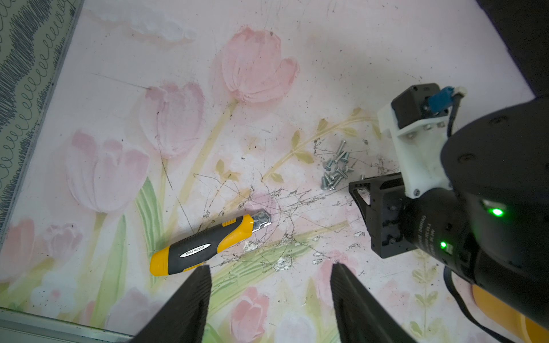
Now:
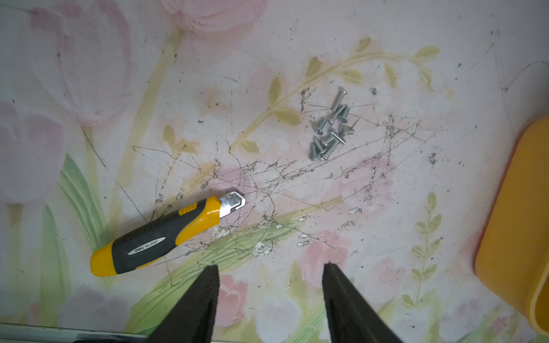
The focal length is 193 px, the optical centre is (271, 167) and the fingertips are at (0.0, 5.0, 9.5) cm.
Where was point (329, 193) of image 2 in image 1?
[337, 217]
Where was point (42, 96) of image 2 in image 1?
[141, 137]
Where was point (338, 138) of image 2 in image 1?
[342, 174]
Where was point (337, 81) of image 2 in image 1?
[339, 134]
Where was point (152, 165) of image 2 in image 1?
[205, 188]
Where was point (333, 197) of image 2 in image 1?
[341, 221]
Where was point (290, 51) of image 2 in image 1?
[306, 114]
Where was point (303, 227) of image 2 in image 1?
[317, 246]
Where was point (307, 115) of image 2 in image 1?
[319, 156]
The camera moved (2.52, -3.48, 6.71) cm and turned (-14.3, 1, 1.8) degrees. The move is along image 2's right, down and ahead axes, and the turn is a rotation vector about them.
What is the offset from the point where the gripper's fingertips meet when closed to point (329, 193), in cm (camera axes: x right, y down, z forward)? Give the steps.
In image 1: (337, 217)
Lens distortion: small, but non-square pixels can throw off triangulation
Depth by eye: about 22.6 cm
Right of the camera: about 6.8 cm
Down from the camera: about 2.8 cm
Offset = (right, down, depth) - fingertips = (6.8, 2.8, 22.6) - (0.0, 5.0, 9.5) = (6.8, -2.2, 13.1) cm
If I closed now, would that point be between the fingertips? no
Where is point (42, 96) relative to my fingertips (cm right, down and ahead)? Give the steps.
In image 1: (141, 137)
Lens distortion: small
Corrected for the turn = (141, 137) rotated by (14.3, -1, -1.8) degrees = (125, 88)
Shift in x = 125 - 42 = 83 px
Pixels from centre = 125 - 271 = -146 px
Depth = (focal length * move right - pixels from centre * move ahead) / shift = (193 * 2.52 - (-146) * 6.71) / 83 = (486.36 - (-979.66)) / 83 = 1466.02 / 83 = 17.7 cm
Right of the camera: about -21.0 cm
Down from the camera: about -6.2 cm
Offset = (right, down, depth) - fingertips = (-21.0, -6.2, 17.7) - (0.0, 5.0, 9.5) = (-21.0, -11.2, 8.2) cm
If I closed now, would that point be between the fingertips? no
